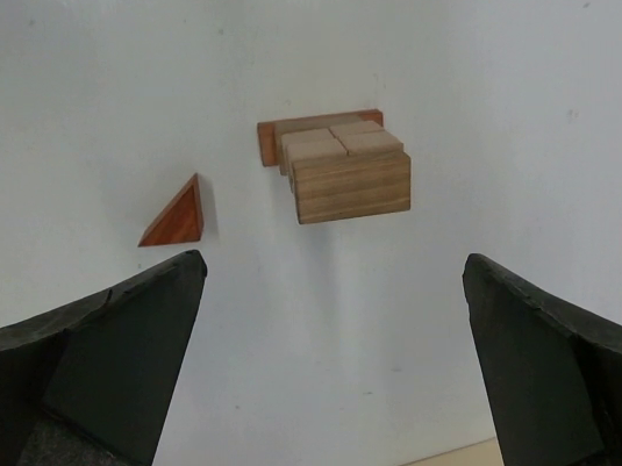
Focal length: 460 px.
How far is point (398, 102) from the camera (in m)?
0.343
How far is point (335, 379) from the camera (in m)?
0.427
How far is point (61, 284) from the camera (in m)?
0.341
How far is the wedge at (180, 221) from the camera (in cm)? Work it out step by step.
Actual size ≈ 3.1 cm
Endpoints: (165, 208), (201, 238)
Size in the image = √((201 − 165)² + (238 − 208)²) = 47 px
Distance = focal length × actual size / size in the image = 460 × 3.1 / 47 = 30.3 cm
